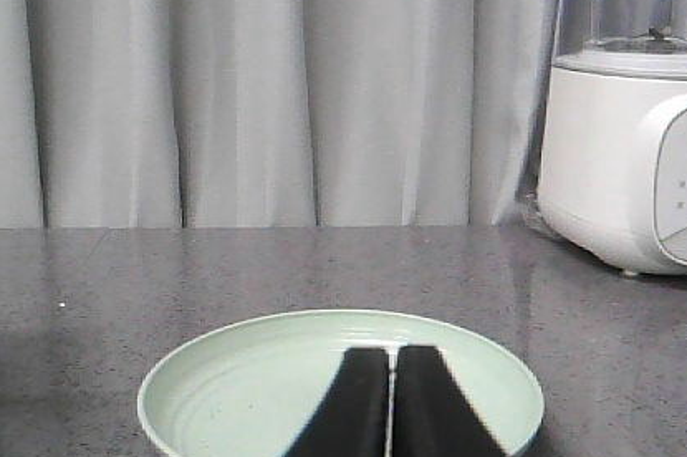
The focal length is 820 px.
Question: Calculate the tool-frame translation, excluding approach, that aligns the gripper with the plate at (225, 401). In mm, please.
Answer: left 88 mm, then down 186 mm

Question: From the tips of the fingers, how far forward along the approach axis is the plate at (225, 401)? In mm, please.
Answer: 269 mm

